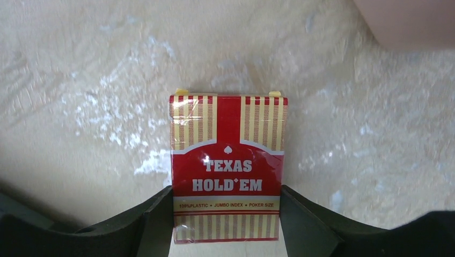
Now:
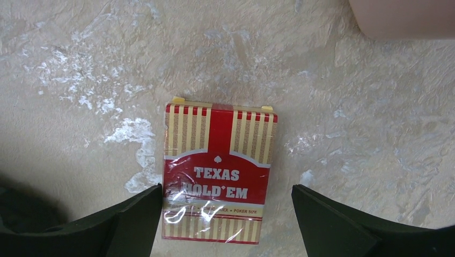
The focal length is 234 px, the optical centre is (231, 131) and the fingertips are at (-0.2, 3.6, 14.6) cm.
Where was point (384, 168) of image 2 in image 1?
[426, 185]
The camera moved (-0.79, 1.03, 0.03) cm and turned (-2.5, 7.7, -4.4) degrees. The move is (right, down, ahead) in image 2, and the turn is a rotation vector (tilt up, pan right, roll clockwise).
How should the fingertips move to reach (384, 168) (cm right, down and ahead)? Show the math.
Same point in image 1: (426, 185)
Lens distortion: small
Without the rotation = (426, 185) rotated by (2.5, -7.7, 4.4) degrees = (373, 182)
Disparity in y = 182 - 168 = 14 px
Pixels from centre = 182 - 131 = 51 px
Depth = (focal length * move down - pixels from centre * move ahead) / disparity = (234 * 1.03 - 51 * 0.03) / 14 = (241.02 - 1.53) / 14 = 239.49 / 14 = 17.1 cm
Right of the camera ≈ 11.3 cm
Down from the camera ≈ 2.8 cm
Offset = (right, down, depth) - fingertips = (11.3, 2.8, 17.1) - (-0.2, 3.6, 14.6) = (11.5, -0.8, 2.5) cm
Is that point where the fingertips would close? no
